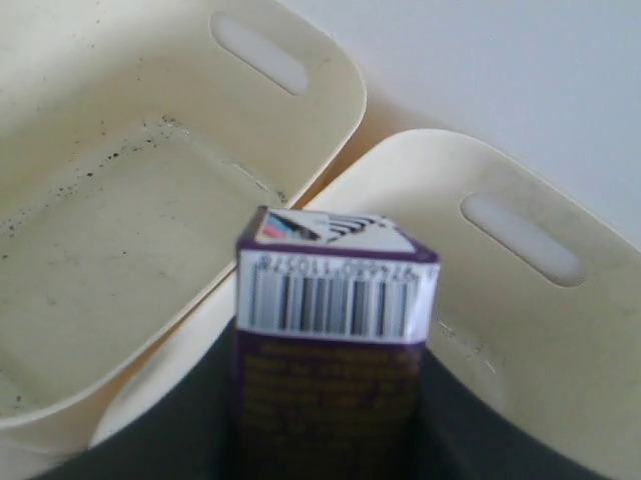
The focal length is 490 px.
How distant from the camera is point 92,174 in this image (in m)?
0.352

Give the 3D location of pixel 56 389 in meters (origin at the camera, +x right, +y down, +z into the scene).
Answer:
(-0.146, 0.095, 0.278)

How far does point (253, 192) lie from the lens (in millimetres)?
372

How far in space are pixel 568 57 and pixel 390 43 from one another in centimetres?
8.7

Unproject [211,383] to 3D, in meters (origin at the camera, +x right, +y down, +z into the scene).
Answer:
(-0.018, 0.028, 0.083)

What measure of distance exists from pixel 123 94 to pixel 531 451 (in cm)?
34.8

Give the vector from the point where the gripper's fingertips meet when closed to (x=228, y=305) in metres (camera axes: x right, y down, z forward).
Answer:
(-0.035, 0.002, 0.075)

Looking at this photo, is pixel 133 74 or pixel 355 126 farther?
pixel 133 74

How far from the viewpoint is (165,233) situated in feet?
1.118

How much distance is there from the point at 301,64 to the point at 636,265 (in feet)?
0.675

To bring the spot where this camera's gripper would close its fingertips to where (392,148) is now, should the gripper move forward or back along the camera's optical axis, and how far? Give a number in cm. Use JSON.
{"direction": "forward", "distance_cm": 12.3}

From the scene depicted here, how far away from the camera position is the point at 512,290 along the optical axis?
29.9 centimetres

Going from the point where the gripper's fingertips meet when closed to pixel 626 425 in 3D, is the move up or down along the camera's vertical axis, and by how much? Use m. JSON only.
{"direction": "down", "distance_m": 0.061}

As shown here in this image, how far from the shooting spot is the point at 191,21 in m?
0.311

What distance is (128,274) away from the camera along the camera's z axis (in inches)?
12.60

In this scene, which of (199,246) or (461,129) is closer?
(461,129)

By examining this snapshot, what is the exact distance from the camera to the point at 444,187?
0.922 feet

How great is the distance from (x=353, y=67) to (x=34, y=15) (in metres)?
0.170

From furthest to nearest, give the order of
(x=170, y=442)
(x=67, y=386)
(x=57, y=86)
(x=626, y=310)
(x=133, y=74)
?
(x=133, y=74)
(x=57, y=86)
(x=67, y=386)
(x=626, y=310)
(x=170, y=442)

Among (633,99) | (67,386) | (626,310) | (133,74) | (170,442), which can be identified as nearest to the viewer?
(170,442)

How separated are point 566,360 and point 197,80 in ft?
0.954

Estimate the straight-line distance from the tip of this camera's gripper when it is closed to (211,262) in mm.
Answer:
229

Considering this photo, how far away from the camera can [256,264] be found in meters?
0.074

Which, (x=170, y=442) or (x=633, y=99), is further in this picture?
(x=633, y=99)

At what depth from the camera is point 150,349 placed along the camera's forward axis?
161mm

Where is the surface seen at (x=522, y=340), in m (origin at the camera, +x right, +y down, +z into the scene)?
(0.126, 0.075, 0.308)

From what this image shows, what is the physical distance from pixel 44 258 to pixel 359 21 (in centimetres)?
23.9
